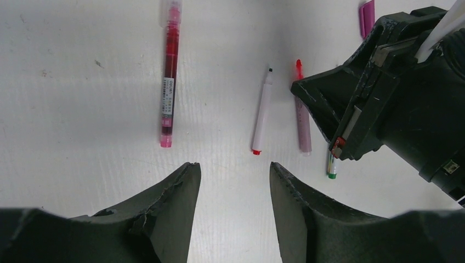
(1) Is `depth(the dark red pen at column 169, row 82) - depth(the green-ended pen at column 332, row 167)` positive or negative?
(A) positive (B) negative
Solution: B
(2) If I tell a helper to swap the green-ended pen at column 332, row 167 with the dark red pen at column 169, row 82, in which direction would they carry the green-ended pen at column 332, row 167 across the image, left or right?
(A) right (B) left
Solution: B
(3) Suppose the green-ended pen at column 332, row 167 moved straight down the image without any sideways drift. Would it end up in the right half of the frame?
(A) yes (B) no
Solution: A
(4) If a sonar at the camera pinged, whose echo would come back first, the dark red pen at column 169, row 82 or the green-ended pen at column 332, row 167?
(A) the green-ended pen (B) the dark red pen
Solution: B
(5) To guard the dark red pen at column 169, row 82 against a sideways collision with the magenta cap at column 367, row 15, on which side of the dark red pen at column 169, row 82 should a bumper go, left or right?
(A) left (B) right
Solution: B
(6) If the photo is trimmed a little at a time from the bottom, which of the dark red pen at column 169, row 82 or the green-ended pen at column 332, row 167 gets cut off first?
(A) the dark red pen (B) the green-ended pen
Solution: B
